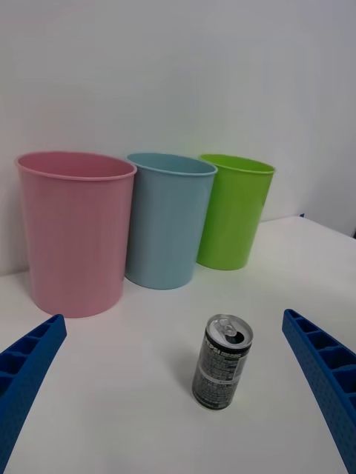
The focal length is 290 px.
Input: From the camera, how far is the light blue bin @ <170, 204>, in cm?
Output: From the viewpoint of this photo, the light blue bin @ <170, 204> is 47.1 cm away.
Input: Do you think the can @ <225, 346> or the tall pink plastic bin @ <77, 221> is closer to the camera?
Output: Between the can @ <225, 346> and the tall pink plastic bin @ <77, 221>, the lens is nearest to the can.
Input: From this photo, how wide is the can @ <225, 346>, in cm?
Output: The width of the can @ <225, 346> is 4.9 cm.
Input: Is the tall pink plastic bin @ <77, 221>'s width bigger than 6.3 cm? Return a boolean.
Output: True
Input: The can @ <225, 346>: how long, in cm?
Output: The span of the can @ <225, 346> along its longest direction is 11.0 cm.
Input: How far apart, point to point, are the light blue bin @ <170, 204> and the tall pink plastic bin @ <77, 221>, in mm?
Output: In the real scene, the light blue bin @ <170, 204> and the tall pink plastic bin @ <77, 221> are separated by 153 mm, point to point.
